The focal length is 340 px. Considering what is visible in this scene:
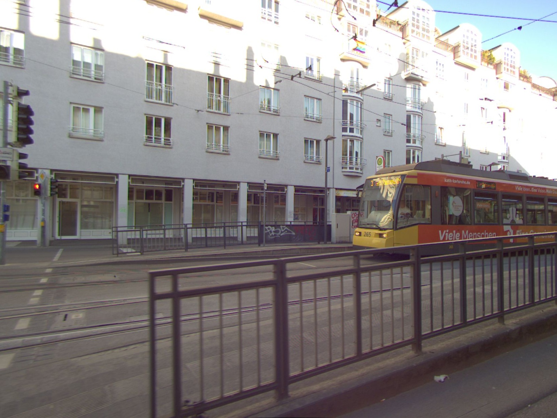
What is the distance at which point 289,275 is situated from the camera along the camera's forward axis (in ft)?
30.9

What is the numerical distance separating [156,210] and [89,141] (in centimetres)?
564

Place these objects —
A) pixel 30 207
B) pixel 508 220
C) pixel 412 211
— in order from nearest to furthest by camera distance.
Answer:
pixel 412 211
pixel 508 220
pixel 30 207

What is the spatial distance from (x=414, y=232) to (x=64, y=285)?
9885 millimetres

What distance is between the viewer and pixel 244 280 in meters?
8.70

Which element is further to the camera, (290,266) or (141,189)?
(141,189)

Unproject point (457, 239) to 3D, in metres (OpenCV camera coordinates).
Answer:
(6.25, 1.03, 11.71)

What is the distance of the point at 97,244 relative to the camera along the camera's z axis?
20.0m

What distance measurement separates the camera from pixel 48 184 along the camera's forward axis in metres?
16.5

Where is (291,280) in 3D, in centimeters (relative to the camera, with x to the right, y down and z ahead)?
(33, 173, 862)

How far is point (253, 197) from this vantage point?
25.4 meters

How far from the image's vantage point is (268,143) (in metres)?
21.9

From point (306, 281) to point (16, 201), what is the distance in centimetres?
1787

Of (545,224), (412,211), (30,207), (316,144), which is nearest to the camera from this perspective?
(412,211)

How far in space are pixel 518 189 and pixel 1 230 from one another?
80.6 ft

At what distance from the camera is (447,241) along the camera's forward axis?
11453 mm

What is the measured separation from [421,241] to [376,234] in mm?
1482

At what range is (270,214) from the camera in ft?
81.8

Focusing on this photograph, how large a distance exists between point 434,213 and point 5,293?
11811mm

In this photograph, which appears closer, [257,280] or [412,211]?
[257,280]

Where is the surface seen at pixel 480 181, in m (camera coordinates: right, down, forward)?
(7.55, -0.98, 12.51)

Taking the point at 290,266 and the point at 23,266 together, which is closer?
the point at 290,266

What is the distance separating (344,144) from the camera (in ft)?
84.0
